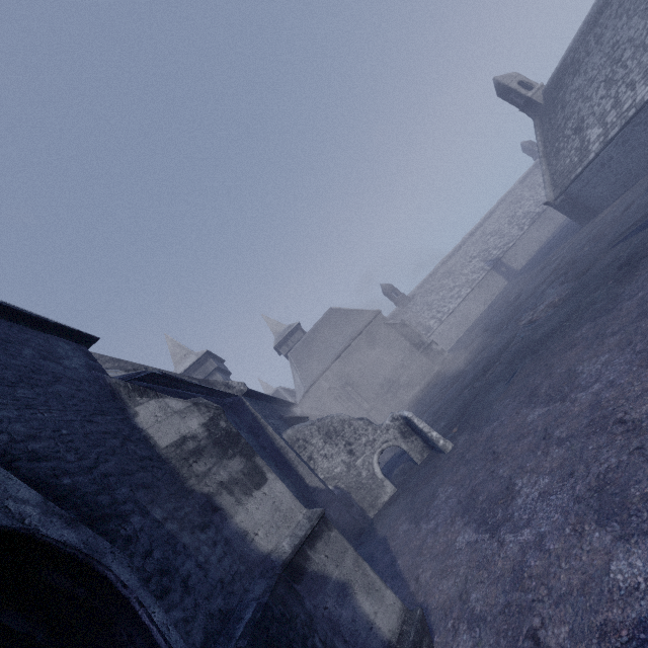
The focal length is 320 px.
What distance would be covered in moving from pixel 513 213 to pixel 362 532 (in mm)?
50997

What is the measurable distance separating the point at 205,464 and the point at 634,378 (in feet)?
24.2

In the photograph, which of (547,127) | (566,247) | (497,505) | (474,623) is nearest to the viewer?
(474,623)

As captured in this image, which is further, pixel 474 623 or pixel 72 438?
pixel 474 623

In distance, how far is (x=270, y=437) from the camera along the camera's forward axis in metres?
12.9

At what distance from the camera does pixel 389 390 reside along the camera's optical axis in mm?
28594

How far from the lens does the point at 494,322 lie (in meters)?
24.8

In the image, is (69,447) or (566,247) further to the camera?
(566,247)

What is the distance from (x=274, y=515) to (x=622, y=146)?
1054 inches

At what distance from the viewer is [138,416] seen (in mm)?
5262

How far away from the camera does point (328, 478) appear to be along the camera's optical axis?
42.0ft

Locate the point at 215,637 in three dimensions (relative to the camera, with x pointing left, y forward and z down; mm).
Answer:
(1043, 3104, 3002)

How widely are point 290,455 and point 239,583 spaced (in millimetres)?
8814

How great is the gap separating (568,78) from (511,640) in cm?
3182

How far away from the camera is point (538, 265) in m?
29.1

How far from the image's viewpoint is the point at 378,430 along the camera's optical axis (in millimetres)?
12977

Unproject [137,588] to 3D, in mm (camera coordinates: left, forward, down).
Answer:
(1470, 2549, 2083)

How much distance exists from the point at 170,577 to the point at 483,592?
14.2ft

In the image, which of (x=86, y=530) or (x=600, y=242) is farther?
(x=600, y=242)

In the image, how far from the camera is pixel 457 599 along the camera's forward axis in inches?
198

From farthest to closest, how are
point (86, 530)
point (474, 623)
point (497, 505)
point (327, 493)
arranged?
point (327, 493) > point (497, 505) > point (474, 623) > point (86, 530)

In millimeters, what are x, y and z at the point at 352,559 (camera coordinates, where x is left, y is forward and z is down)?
(-460, 5164, 3752)

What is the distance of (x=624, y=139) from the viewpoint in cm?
1881
